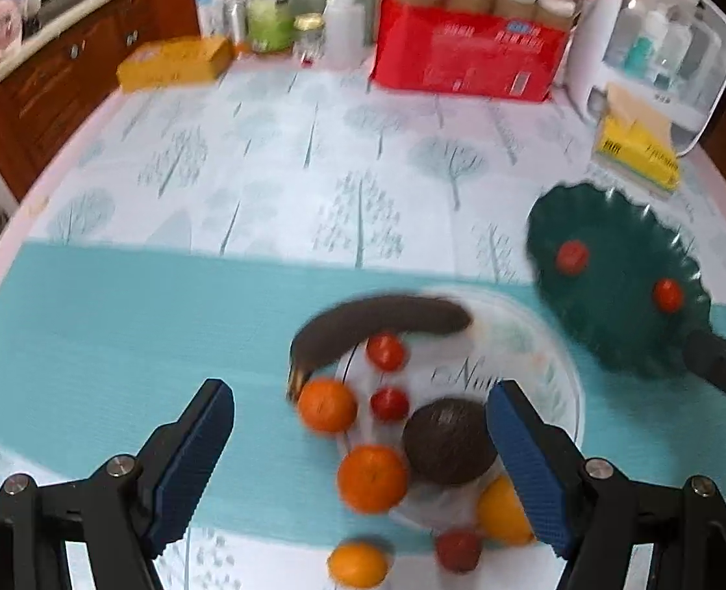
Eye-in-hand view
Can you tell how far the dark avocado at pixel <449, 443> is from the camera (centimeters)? It's 21.9 cm away.
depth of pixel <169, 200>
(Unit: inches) 15.2 in or so.
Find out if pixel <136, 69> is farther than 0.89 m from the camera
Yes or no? no
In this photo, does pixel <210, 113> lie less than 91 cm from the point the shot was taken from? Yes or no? yes
